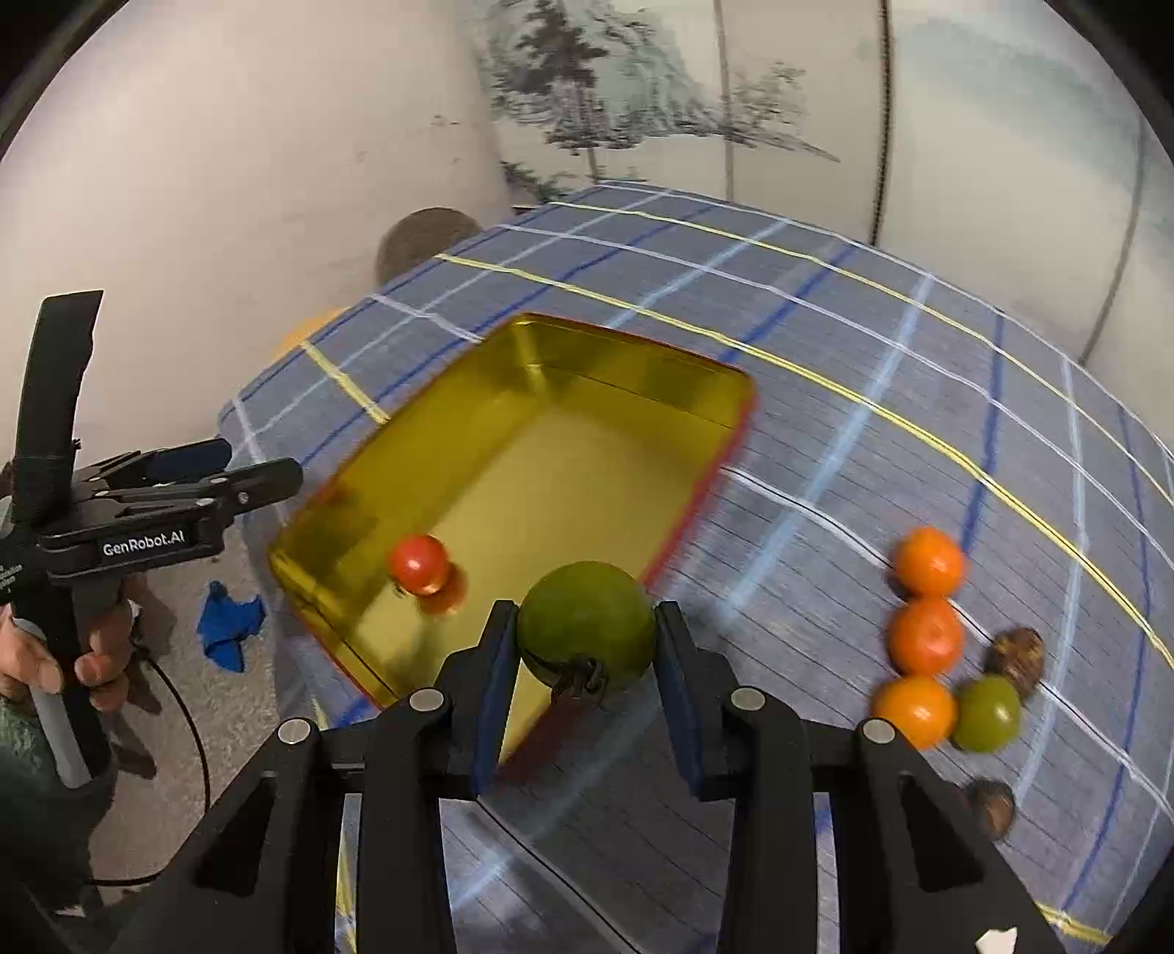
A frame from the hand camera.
> Sorting items by how far they are from the camera, farthest first, does the red tomato near (417,561) come after the green tomato near (585,621)?
no
> If a cord tied at the lens exactly reached the red tomato near (417,561), would it be too short for the green tomato near (585,621)?
no
